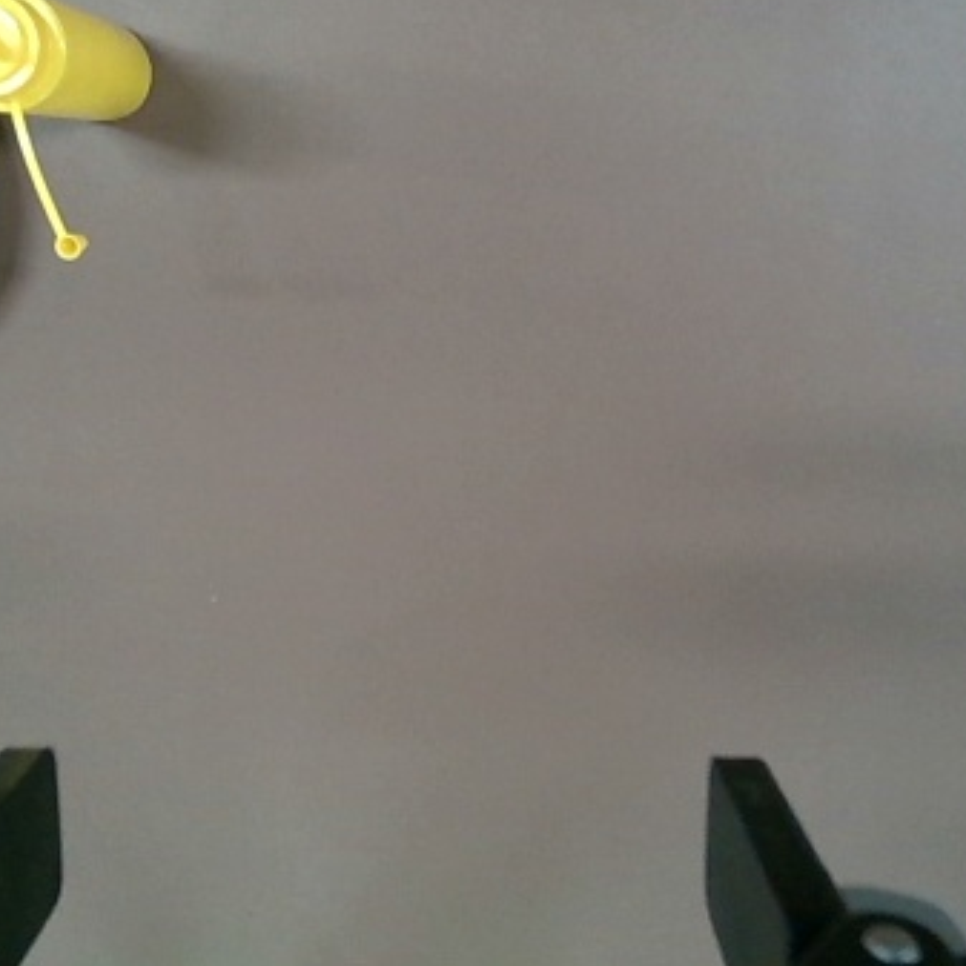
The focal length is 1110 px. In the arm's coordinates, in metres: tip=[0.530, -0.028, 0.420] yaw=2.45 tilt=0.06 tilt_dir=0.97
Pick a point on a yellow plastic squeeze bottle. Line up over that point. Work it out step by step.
Yellow plastic squeeze bottle: pixel (21, 55)
Where the gripper would land: (432, 350)
Error right in the picture ≈ -0.147 m
Error up in the picture ≈ 0.135 m
Picture right, in the arm's axes = (cos(yaw), sin(yaw)) = (cos(2.45), sin(2.45)) = (-0.770, 0.638)
Picture up, in the arm's axes = (-sin(yaw), cos(yaw)) = (-0.638, -0.770)
Move = error right × picture right + error up × picture up = -0.147 × (-0.770, 0.638) + 0.135 × (-0.638, -0.770) = (0.027, -0.198) m
Goal = tip + move = (0.530, -0.028) + (0.027, -0.198) = (0.557, -0.226) m
Distance to move = √(0.027² + (-0.198)²) = 0.200 m
Lined up already (within 0.02 m)? 0.200 ≥ 0.02, so no
